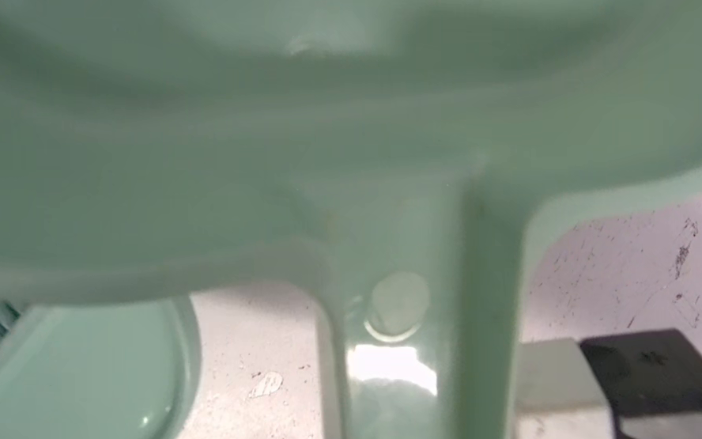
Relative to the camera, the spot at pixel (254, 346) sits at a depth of 28 cm.
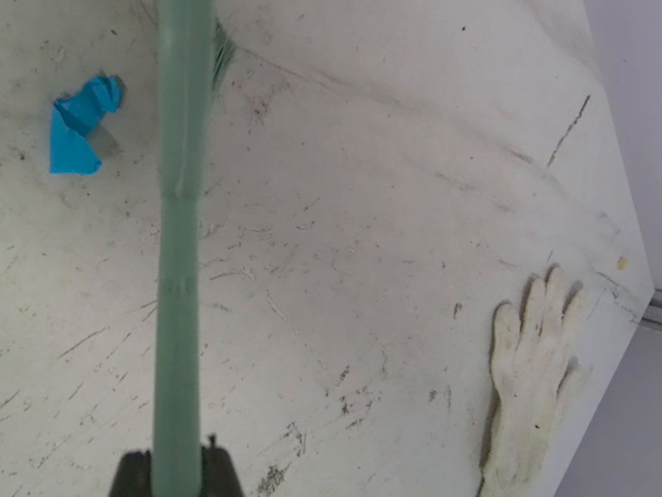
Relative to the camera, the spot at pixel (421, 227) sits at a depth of 34 cm.
